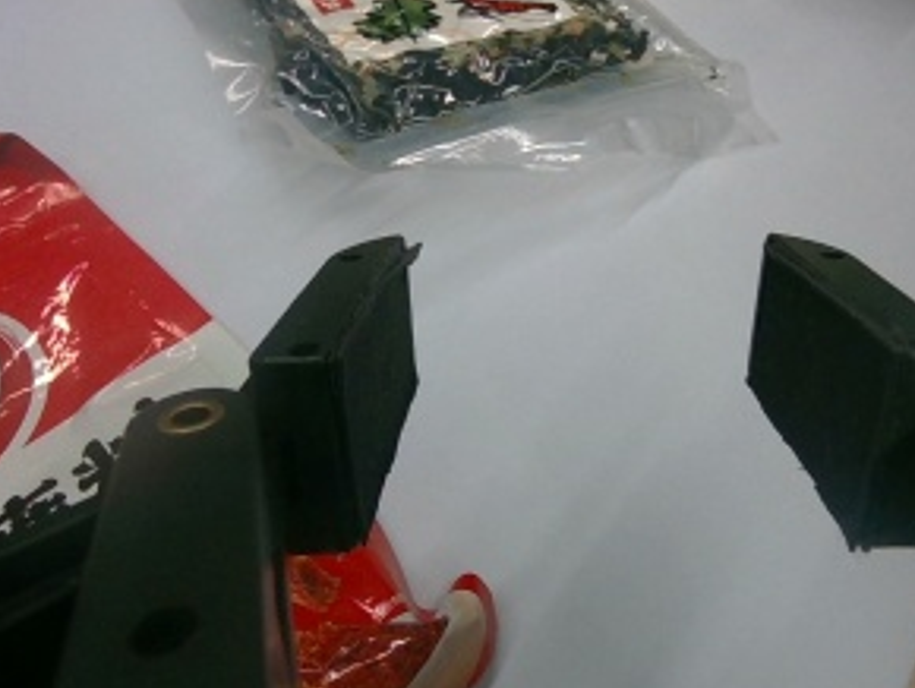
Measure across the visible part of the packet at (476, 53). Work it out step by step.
Actual size: about 18.8 cm
Opposite edges: (209, 53), (708, 53)
Size in the image = 708 - 209 = 499 px
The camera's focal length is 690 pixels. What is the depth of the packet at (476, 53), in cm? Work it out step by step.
Distance = focal length * actual size / size in the image = 690 * 18.8 / 499 = 26.0 cm
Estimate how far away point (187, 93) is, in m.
0.243
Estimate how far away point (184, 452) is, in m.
0.069
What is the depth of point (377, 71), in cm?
23.5
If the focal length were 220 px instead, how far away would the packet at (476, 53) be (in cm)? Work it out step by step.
Distance = focal length * actual size / size in the image = 220 * 18.8 / 499 = 8.3 cm
